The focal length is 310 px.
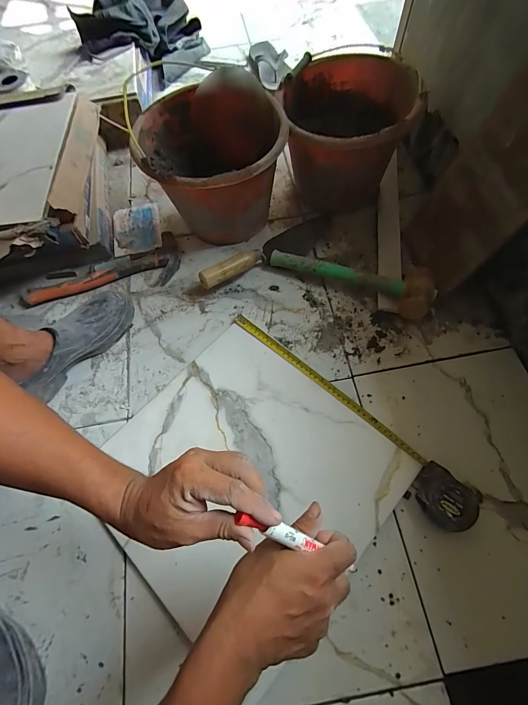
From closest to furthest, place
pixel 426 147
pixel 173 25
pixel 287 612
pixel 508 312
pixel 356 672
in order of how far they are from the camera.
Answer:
pixel 287 612 < pixel 356 672 < pixel 508 312 < pixel 426 147 < pixel 173 25

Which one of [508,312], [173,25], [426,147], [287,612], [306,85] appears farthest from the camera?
[173,25]

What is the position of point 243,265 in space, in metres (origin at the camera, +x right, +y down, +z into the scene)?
(-0.040, -0.169, 0.613)

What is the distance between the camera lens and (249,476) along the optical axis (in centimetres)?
26.1

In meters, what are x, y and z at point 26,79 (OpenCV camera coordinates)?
(-0.591, -0.679, 0.782)

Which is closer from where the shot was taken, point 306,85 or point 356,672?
point 356,672

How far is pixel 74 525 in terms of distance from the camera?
487 millimetres

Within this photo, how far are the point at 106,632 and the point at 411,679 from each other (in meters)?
0.402

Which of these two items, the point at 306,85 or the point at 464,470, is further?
the point at 306,85

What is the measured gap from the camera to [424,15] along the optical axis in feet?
2.144

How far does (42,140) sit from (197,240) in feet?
1.215

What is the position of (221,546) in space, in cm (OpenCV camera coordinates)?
(-6.1, 27.8, 45.1)

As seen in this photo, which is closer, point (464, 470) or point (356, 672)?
point (356, 672)

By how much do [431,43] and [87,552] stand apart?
110.6 centimetres

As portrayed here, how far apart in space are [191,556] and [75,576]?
176mm

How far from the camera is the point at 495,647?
0.403 metres

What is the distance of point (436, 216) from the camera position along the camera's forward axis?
59.4 centimetres

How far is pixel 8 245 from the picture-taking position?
1.815 ft

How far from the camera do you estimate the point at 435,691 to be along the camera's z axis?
0.388 metres

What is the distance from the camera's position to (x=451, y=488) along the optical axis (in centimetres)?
44.4

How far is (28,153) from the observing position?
2.147 feet

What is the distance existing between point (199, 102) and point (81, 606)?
2.896 ft

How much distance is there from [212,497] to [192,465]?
0.030 m
